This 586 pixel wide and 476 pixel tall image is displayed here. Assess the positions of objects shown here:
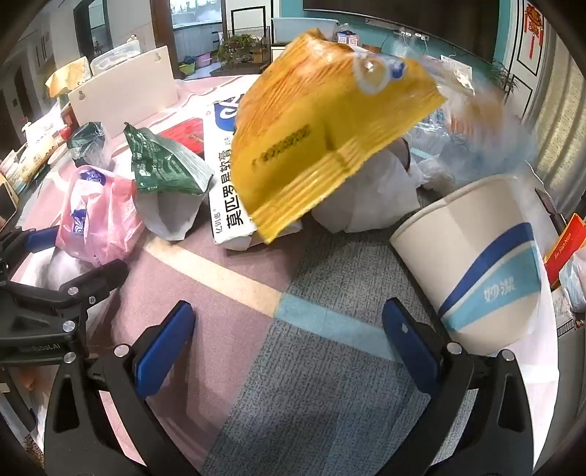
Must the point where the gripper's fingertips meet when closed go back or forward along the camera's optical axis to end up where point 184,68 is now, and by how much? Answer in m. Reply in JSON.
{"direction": "forward", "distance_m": 1.963}

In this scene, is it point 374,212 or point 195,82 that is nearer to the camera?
point 374,212

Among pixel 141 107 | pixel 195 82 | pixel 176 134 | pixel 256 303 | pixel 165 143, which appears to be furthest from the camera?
pixel 195 82

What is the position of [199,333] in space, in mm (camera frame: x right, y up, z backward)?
(-47, -49, -102)

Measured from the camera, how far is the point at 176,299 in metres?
0.11

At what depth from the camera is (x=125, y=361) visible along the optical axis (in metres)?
0.05

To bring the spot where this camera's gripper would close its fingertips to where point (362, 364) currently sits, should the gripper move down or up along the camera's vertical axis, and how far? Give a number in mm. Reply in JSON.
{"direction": "down", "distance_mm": 25}

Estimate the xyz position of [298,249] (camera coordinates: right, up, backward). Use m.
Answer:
(0.005, -0.007, -0.133)

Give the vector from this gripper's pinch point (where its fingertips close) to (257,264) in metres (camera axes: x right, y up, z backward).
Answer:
(-0.020, 0.021, 0.002)

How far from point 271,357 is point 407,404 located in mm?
74

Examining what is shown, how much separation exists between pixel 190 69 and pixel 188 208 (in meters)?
3.32

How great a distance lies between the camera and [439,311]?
0.314 ft

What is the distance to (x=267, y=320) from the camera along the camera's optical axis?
10.8cm

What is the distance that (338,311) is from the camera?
11.1 centimetres

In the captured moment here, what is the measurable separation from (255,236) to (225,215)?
20mm

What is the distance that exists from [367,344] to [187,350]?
0.09 metres

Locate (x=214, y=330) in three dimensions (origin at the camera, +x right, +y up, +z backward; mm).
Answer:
(-38, -47, -104)

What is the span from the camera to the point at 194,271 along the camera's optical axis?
0.405 feet

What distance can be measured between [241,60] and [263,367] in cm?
209.9

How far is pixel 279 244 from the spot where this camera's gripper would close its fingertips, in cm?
3.4

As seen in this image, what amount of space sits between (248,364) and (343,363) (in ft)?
0.15

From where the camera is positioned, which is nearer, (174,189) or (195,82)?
(174,189)

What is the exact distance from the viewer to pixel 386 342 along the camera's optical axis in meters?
0.10

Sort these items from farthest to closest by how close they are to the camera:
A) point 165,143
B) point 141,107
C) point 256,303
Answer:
point 141,107 → point 165,143 → point 256,303

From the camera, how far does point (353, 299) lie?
0.375ft

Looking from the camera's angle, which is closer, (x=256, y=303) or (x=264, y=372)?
(x=264, y=372)

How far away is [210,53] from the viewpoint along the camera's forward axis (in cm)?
251.5
